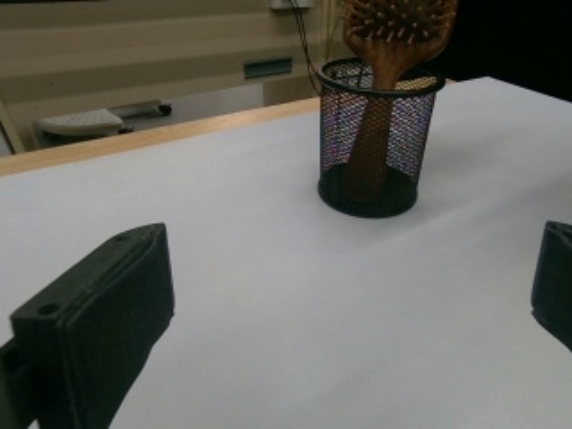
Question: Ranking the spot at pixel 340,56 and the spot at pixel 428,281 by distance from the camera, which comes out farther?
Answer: The spot at pixel 340,56 is the more distant one.

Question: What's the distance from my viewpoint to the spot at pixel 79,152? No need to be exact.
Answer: The depth is 43 cm.

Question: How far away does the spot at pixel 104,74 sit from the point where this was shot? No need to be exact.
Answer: 127 cm.

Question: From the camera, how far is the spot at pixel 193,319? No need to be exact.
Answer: That's 22 cm.

